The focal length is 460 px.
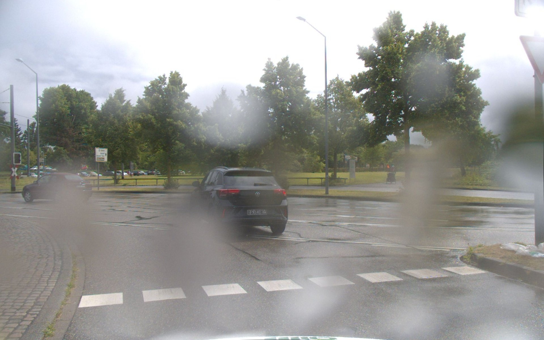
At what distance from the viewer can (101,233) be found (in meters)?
11.0

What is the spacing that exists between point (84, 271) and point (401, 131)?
23733 millimetres

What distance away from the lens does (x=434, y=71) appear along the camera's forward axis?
2319 centimetres

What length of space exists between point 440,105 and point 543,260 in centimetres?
1748

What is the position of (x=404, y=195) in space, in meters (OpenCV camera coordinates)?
(7.28, 1.55, 25.94)

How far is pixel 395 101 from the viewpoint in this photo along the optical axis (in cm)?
2685

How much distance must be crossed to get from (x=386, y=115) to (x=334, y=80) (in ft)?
45.0

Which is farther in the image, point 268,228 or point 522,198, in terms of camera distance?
point 522,198

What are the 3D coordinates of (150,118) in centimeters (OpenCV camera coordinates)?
(-956, -357, 3486)

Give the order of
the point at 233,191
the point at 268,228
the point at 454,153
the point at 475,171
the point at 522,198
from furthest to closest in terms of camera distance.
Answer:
the point at 454,153, the point at 475,171, the point at 522,198, the point at 268,228, the point at 233,191

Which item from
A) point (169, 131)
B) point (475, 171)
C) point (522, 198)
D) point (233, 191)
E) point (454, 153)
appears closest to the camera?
point (233, 191)

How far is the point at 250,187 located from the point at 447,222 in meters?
7.19

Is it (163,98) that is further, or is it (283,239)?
(163,98)

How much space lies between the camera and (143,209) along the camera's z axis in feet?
61.1

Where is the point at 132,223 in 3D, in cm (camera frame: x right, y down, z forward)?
(-416, 156, 1321)

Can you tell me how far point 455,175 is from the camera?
154ft

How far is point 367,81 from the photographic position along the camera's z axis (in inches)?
1065

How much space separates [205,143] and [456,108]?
21586 millimetres

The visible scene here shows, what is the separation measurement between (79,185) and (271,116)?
14.1 meters

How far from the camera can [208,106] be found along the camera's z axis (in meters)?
45.5

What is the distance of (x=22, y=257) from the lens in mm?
7607

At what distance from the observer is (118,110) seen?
4741 centimetres

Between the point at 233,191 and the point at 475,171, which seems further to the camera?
the point at 475,171
